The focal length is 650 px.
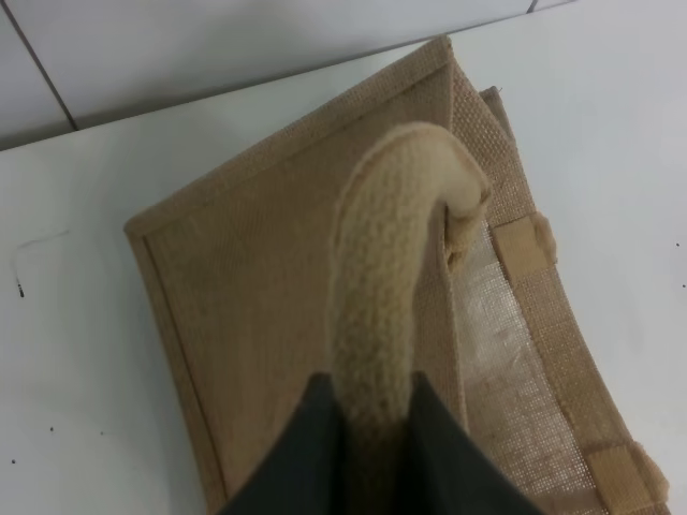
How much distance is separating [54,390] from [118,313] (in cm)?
5.5

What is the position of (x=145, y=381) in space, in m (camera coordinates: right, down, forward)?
(-0.118, 0.069, 0.377)

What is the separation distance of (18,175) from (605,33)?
1.301 ft

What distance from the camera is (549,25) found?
44.9 cm

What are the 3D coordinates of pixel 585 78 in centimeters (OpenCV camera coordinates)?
(15.8, -12.3, 44.0)

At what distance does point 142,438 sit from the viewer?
0.370m

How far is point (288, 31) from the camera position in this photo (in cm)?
41.8

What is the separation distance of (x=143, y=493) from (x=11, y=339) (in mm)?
117

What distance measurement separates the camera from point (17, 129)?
0.427 m

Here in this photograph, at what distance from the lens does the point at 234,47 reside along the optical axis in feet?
1.367

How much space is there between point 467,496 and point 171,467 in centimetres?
32.0

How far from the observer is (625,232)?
416 millimetres

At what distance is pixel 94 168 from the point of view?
1.343 ft

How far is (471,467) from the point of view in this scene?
8.8 centimetres
